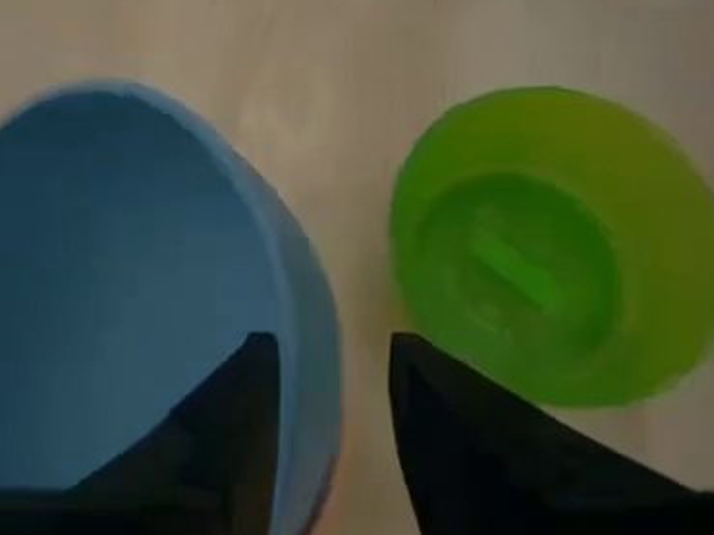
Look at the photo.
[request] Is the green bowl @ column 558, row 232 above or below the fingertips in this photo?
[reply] Above
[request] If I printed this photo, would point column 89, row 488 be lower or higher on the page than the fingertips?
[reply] Lower
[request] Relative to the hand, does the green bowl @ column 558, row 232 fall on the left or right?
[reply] Right
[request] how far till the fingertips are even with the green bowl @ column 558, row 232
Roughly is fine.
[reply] 6 inches
